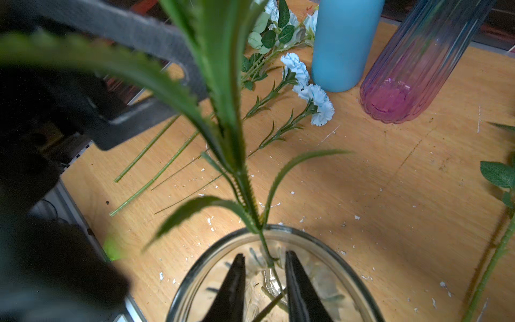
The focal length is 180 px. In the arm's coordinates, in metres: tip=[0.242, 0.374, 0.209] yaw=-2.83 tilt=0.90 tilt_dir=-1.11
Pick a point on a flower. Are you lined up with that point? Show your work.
Flower: at (312, 92)
Where the gripper would land if lowered straight down: (266, 260)
Error right in the image ≈ 0.059 m
Error up in the image ≈ 0.230 m
Image right, in the arm's axes = (cos(yaw), sin(yaw)) = (cos(-2.83), sin(-2.83)) = (-0.952, -0.307)
Image up, in the arm's axes = (-sin(yaw), cos(yaw)) = (0.307, -0.952)
Move = error right * image right + error up * image up = 0.059 * (-0.952, -0.307) + 0.230 * (0.307, -0.952) = (0.014, -0.237) m
New position = tip + move = (0.242, 0.374) + (0.014, -0.237) = (0.256, 0.137) m
Distance to move = sqrt(0.014^2 + (-0.237)^2) = 0.237 m
Lined up (within 0.02 m)? 0.237 >= 0.02, so no
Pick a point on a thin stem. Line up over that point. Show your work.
Thin stem: at (138, 192)
Where the gripper would land if lowered straight down: (266, 260)
Error right in the image ≈ -0.286 m
Error up in the image ≈ 0.095 m
Image right, in the arm's axes = (cos(yaw), sin(yaw)) = (cos(-2.83), sin(-2.83)) = (-0.952, -0.307)
Image up, in the arm's axes = (-sin(yaw), cos(yaw)) = (0.307, -0.952)
Move = error right * image right + error up * image up = -0.286 * (-0.952, -0.307) + 0.095 * (0.307, -0.952) = (0.301, -0.003) m
New position = tip + move = (0.242, 0.374) + (0.301, -0.003) = (0.543, 0.371) m
Distance to move = sqrt(0.301^2 + (-0.003)^2) = 0.301 m
Lined up before the move (within 0.02 m)? 0.301 >= 0.02, so no
